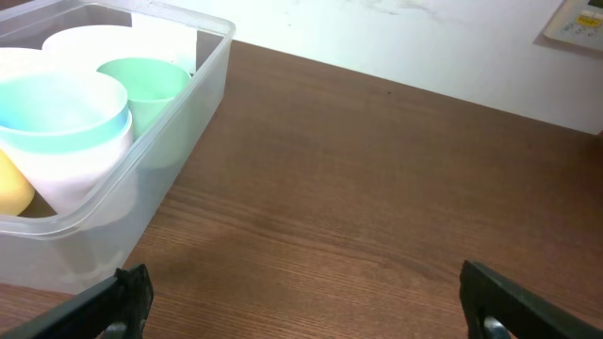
In gripper coordinates, the offset from the fingertips to the blue cup at [63, 107] is 172 mm left, 20 mm up and 146 mm forward.
Using the gripper's own axes, the move from the fingertips to the green cup at [154, 79] is 137 mm left, 29 mm up and 221 mm forward.
To be in line with the container at [63, 250], the fingertips should slide 124 mm left.
In the gripper's forward direction, the gap from the tips to the container at [63, 250] measures 54 mm.
